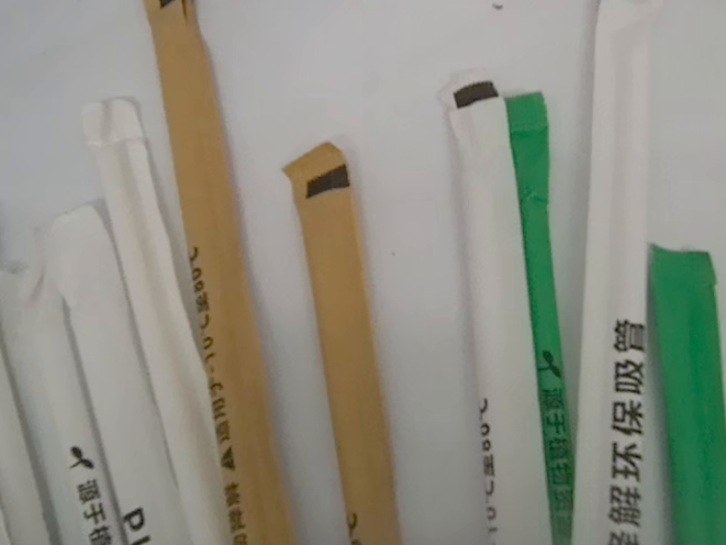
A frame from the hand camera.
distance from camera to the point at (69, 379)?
15.8 cm.
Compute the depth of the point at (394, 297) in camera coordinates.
15.7 cm.
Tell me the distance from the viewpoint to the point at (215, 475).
14.8 cm.
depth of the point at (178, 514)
14.7 cm.
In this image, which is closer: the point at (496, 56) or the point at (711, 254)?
The point at (711, 254).
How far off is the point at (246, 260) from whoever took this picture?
16.5 cm.
